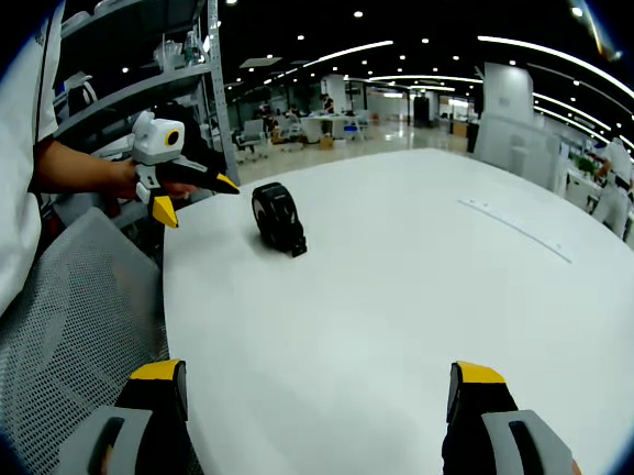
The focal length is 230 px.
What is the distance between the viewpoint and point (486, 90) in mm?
2642

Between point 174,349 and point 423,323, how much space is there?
25.5 cm

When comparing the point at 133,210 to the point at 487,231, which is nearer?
the point at 487,231

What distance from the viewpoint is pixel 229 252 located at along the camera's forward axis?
0.345m

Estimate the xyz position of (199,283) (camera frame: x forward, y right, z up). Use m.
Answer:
(0.285, -0.161, -0.061)

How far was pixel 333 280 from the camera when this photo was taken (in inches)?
10.47

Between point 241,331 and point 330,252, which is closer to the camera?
point 241,331

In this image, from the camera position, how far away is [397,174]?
0.568 meters

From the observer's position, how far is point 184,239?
397 mm

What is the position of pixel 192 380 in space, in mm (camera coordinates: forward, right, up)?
(156, -111, -126)

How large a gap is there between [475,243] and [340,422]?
11.86 inches

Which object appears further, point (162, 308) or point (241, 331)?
point (162, 308)

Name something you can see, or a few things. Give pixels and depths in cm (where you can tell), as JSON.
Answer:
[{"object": "mesh chair", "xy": [63, 331]}, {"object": "tape measure", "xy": [278, 217], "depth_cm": 31.1}]

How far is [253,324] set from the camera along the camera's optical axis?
0.219m

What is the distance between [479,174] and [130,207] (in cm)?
156.5

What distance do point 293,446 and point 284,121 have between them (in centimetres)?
577.0

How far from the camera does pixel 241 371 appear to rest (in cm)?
16.9

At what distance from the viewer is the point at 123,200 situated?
1.036 meters
